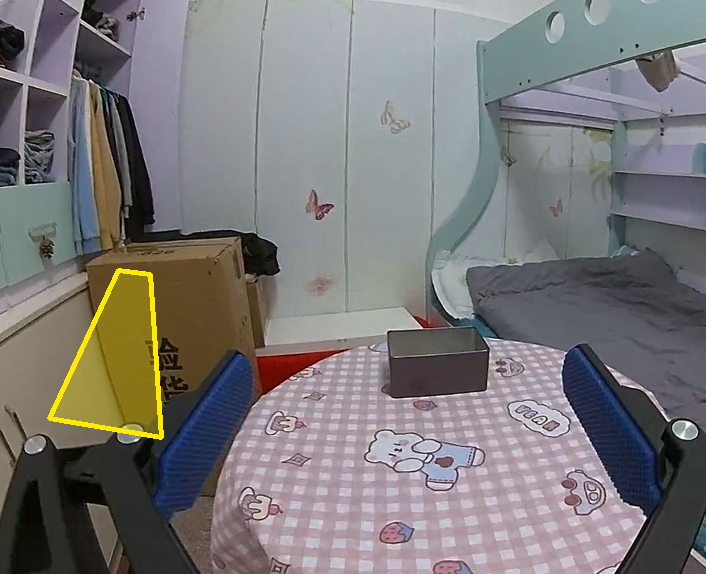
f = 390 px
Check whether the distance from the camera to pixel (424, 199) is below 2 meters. yes
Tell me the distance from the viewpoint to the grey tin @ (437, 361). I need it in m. Maybe 0.52 meters.
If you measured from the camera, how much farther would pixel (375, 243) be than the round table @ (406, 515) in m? 1.41 meters, approximately.
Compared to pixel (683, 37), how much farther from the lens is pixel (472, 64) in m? Something like 1.07 meters.
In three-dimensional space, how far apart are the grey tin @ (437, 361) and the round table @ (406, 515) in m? That's roughly 0.24 meters.
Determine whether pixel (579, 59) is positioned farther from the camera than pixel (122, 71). no
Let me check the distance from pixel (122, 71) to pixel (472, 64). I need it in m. Roughly 1.61 meters.
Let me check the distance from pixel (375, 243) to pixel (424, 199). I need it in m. They're about 0.30 meters apart.
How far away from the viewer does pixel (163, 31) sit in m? Maybe 1.29 meters.
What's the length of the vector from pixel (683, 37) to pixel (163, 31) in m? Around 1.86 meters.
